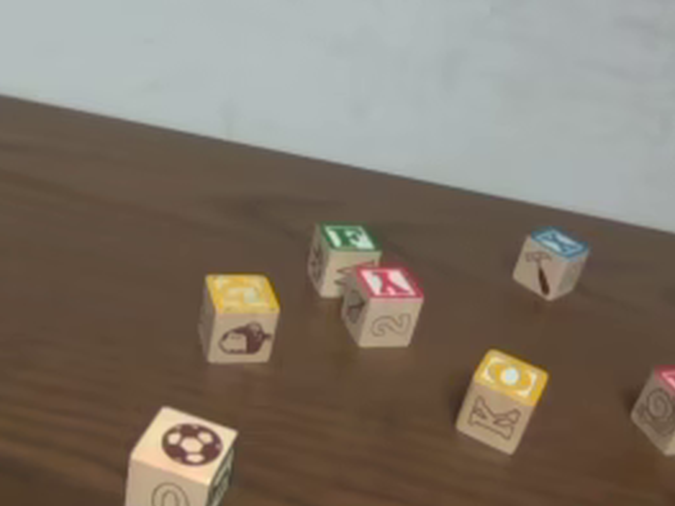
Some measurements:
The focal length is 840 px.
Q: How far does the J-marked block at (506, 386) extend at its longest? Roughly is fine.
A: ~41 millimetres.
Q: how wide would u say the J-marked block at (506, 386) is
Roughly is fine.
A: ~28 millimetres.
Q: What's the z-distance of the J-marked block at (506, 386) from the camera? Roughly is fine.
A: ~371 millimetres.
